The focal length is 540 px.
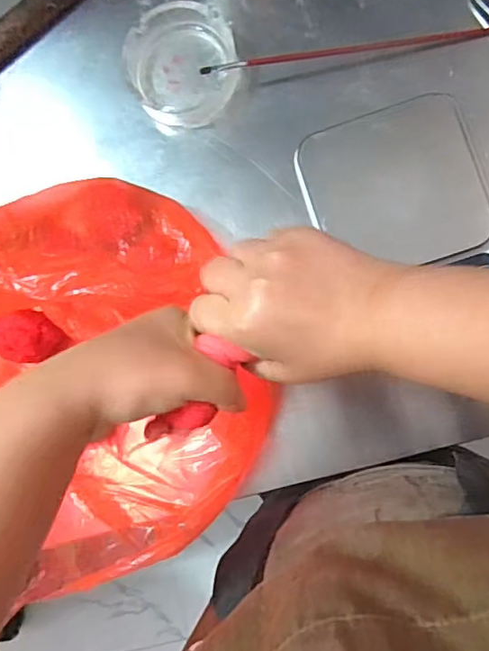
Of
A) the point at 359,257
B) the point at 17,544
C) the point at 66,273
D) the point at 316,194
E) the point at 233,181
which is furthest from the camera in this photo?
the point at 233,181

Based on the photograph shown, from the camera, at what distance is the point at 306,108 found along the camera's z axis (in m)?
0.506

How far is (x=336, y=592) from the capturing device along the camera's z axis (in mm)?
187

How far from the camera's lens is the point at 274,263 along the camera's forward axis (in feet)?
0.927

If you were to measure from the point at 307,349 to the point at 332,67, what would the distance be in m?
0.334

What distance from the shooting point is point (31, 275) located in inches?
15.03

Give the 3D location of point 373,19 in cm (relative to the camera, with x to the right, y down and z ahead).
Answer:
(12.1, -28.5, 50.0)

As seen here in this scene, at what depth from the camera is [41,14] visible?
554 mm

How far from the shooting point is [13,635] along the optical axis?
1.376 meters

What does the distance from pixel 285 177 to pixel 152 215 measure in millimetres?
134

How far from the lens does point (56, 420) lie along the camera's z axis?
261 mm

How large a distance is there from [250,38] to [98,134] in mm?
179

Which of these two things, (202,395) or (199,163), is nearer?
(202,395)

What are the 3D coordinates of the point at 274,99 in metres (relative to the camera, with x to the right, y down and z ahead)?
(0.029, -0.213, 0.513)

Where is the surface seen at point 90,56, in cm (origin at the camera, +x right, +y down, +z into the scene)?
(-15.2, -26.8, 55.6)

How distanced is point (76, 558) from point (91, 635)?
3.784 ft

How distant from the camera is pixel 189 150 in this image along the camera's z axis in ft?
1.758

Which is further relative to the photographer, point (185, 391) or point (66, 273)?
point (66, 273)

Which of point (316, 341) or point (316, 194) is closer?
point (316, 341)

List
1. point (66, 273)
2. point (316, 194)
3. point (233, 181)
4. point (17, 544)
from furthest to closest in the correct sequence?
point (233, 181), point (316, 194), point (66, 273), point (17, 544)

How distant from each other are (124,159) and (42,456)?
37.9cm

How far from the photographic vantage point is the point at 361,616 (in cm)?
17.1

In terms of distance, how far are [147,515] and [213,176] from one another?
32.3 centimetres
